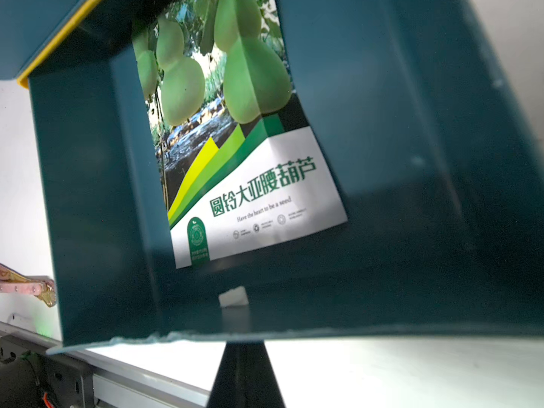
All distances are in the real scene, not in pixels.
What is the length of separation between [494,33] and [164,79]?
0.514 ft

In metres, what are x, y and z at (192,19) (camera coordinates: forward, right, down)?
(0.134, -0.044, -0.094)

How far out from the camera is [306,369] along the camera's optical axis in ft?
0.50

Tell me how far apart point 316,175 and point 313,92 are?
0.127ft

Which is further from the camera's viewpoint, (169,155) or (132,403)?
(132,403)

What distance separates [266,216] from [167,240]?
0.260ft

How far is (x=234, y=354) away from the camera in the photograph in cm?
7.9

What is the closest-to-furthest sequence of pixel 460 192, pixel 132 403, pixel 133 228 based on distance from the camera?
pixel 460 192
pixel 133 228
pixel 132 403

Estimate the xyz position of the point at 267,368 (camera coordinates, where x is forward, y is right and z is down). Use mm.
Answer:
(75, -2, 45)

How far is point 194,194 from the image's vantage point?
143 millimetres

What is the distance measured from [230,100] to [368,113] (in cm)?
6.5

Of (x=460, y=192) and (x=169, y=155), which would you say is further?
(x=169, y=155)

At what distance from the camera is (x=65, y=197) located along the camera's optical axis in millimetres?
136

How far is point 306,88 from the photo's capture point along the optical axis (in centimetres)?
12.9

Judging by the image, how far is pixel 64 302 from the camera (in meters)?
0.13

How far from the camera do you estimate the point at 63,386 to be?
0.748 feet

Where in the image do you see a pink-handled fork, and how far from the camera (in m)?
[11, 285], 0.273 m

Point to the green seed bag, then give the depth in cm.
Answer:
(232,134), 12.9 cm

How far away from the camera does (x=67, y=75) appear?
0.477ft
